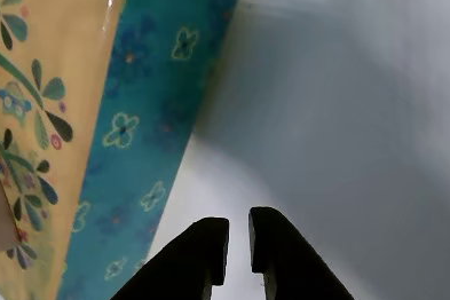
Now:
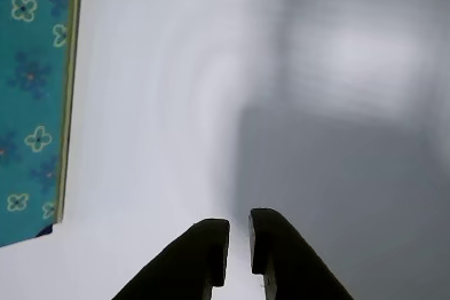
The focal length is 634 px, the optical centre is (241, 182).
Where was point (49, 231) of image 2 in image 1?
hidden
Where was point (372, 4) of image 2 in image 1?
out of view
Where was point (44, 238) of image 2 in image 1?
hidden
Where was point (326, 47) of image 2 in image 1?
out of view
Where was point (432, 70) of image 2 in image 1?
out of view
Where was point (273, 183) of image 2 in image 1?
out of view
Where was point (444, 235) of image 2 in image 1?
out of view
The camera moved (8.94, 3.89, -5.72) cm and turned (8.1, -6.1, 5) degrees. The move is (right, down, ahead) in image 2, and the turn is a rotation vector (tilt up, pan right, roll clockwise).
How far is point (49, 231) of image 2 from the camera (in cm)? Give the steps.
Same point in image 1: hidden, so can't triangulate
Depth by eye ≈ 26.7 cm
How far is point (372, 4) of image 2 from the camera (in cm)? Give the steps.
Same point in image 1: out of view, so can't triangulate
Depth by eye ≈ 15.9 cm
